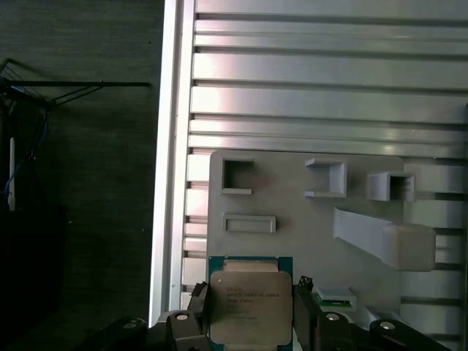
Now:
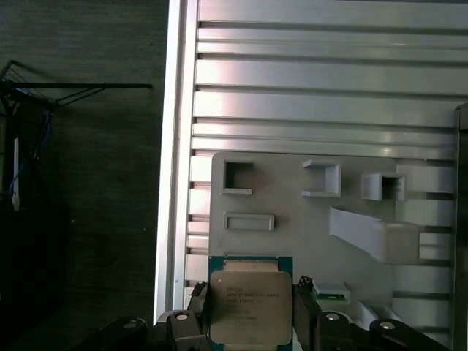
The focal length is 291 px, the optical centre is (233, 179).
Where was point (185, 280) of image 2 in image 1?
[182, 285]
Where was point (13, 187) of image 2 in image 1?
[9, 187]
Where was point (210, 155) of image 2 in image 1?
[208, 153]
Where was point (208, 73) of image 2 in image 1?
[206, 67]
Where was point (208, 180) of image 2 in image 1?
[206, 179]
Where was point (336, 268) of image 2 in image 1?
[340, 272]
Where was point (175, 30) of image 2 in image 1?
[172, 22]
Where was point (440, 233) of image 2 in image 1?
[450, 235]
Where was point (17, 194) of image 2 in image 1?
[13, 195]
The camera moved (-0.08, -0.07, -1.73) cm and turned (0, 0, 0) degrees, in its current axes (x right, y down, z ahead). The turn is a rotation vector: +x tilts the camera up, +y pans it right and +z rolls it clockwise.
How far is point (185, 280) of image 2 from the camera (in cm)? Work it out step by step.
In image 1: (182, 285)
Lens distortion: small
Without the rotation = (182, 285) rotated by (0, 0, 0) degrees = (182, 285)
Shift in y = 285 - 280 = 5 px, too small to triangulate
Depth ≈ 35.2 cm
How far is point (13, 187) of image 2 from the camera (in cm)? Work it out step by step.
In image 1: (9, 187)
Lens distortion: small
Without the rotation = (9, 187) rotated by (0, 0, 0) degrees = (9, 187)
Shift in x = 9 - 13 = -4 px, too small to triangulate
Depth ≈ 96.9 cm
